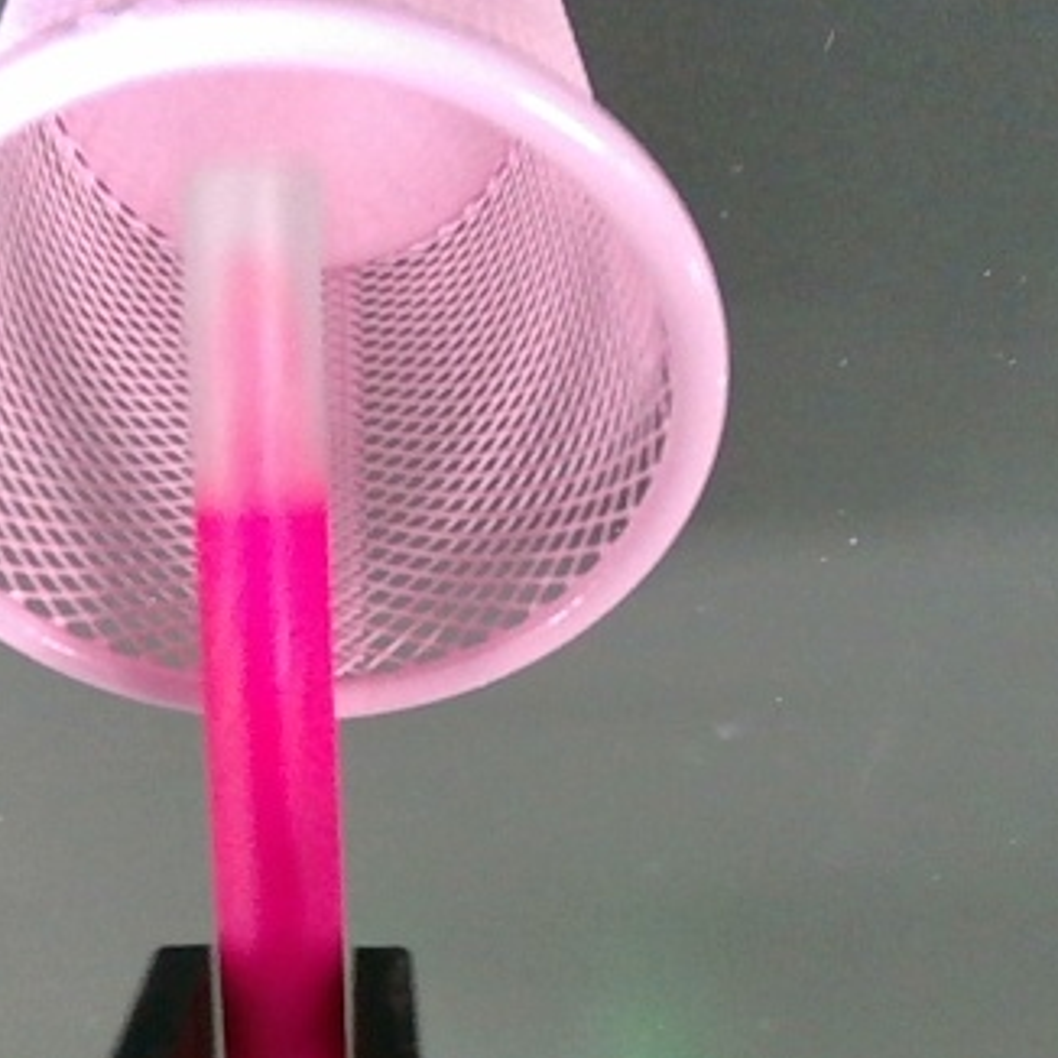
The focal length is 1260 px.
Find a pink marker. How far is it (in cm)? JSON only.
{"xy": [258, 277], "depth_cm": 12.9}
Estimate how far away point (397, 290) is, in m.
0.206
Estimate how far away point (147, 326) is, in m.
0.194
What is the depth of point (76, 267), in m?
0.187
